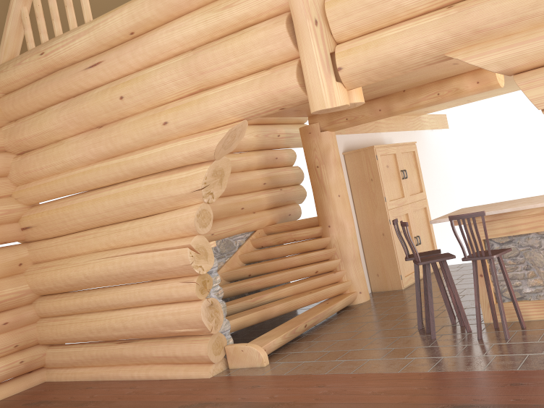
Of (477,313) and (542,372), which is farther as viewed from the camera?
(477,313)

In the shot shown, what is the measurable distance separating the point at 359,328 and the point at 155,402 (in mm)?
2832

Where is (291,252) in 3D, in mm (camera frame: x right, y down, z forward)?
(305, 772, 10154)

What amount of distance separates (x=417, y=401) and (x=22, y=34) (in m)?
7.26

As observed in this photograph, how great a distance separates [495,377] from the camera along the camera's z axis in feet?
17.6

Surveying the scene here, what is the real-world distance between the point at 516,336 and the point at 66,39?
6361 millimetres

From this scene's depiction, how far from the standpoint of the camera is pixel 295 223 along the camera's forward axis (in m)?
10.5

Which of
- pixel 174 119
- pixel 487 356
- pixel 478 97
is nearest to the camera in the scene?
pixel 487 356

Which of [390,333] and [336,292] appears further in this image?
[336,292]

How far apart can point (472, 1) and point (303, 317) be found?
4893mm

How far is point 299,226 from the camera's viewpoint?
10.5 metres

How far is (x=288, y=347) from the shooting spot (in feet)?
26.5

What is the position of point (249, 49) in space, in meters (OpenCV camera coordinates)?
(-0.23, -1.59, 6.58)

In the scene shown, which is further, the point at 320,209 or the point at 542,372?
the point at 320,209

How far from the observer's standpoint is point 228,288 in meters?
9.31

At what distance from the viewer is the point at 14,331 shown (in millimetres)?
8905

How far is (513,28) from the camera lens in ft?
16.9

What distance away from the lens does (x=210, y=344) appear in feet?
24.4

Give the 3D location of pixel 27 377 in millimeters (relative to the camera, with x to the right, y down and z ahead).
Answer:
(-3361, 2397, 8971)

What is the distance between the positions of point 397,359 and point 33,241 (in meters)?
5.60

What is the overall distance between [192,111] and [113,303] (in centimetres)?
279

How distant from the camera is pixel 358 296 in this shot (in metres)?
10.0

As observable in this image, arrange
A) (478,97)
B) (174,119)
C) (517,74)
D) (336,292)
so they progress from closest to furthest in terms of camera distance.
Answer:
(517,74) < (174,119) < (336,292) < (478,97)
